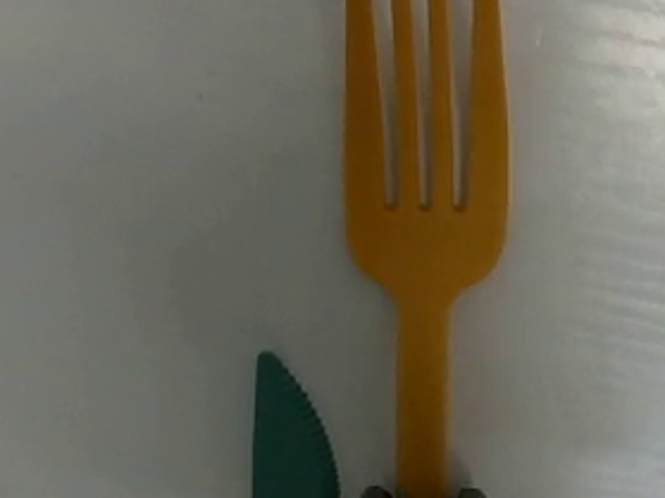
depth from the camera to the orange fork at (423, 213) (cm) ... 13.0
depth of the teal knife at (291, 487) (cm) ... 14.8
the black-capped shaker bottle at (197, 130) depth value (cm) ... no black-capped shaker bottle in this image
